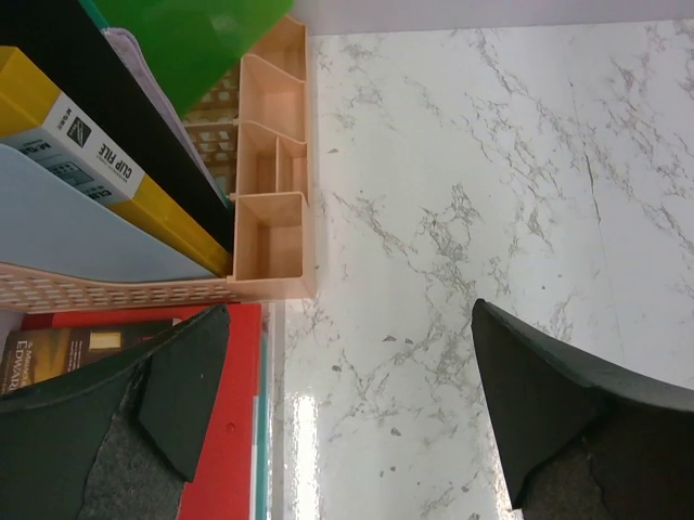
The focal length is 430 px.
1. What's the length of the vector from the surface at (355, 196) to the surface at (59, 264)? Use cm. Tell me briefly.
They're about 29.2 cm apart.
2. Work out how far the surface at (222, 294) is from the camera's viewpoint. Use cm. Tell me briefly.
42.2 cm.
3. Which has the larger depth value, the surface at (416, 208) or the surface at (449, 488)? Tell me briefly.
Probably the surface at (416, 208).
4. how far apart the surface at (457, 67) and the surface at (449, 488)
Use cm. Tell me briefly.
About 47.9 cm, straight-line.
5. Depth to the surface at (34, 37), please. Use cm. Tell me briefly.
About 18.6 cm.
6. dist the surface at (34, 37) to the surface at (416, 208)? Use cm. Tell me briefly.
roughly 36.6 cm
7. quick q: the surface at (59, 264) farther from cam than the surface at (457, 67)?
Nope
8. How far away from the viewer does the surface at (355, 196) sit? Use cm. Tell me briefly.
I'd say 48.8 cm.
